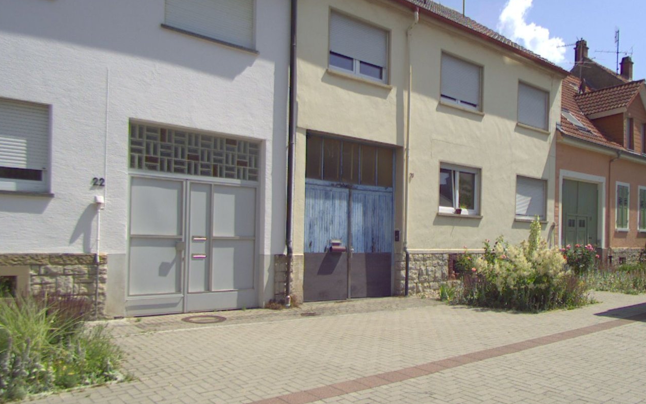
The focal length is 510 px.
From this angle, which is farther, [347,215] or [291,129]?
[347,215]

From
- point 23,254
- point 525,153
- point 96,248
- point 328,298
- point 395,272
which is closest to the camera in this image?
point 23,254

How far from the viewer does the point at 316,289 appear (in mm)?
11074

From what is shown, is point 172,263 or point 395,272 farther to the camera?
point 395,272

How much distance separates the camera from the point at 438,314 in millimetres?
9162

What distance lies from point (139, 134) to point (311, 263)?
14.0 feet

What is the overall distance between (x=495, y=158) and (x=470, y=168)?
1.02 metres

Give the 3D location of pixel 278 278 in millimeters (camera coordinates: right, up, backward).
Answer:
(-909, -1499, -10284)

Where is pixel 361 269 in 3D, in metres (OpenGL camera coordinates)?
(0.93, -1.54, -11.86)

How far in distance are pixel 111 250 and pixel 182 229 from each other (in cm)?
131

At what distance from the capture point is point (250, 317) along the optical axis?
29.4ft

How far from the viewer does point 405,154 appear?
12.5 meters

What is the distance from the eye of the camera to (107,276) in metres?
8.43

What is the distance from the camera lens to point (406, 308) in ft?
32.8

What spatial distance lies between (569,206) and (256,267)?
12.4 m

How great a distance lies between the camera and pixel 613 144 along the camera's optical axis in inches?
715

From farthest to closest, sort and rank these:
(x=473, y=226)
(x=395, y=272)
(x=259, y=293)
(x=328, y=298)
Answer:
1. (x=473, y=226)
2. (x=395, y=272)
3. (x=328, y=298)
4. (x=259, y=293)

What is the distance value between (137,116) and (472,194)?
9.43 meters

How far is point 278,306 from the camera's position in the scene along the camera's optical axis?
1006cm

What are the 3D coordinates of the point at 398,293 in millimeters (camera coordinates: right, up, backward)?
(1861, -2151, -12171)

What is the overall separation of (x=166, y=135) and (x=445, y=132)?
730cm

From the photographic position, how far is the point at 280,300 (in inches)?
403
